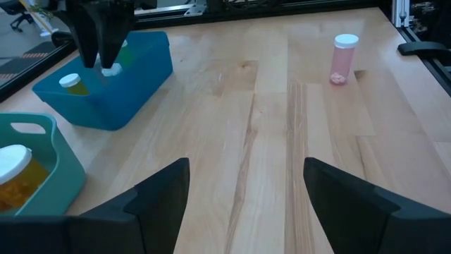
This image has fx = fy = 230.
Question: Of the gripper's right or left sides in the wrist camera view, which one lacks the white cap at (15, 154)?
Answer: right

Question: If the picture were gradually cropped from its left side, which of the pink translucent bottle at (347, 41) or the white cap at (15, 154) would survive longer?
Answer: the pink translucent bottle

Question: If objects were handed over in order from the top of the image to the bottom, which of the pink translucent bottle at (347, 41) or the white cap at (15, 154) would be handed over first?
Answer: the pink translucent bottle

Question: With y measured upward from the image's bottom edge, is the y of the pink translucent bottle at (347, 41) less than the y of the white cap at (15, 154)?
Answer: no

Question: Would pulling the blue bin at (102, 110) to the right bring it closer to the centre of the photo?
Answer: yes

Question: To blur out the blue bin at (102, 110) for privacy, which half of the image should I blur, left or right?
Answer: left

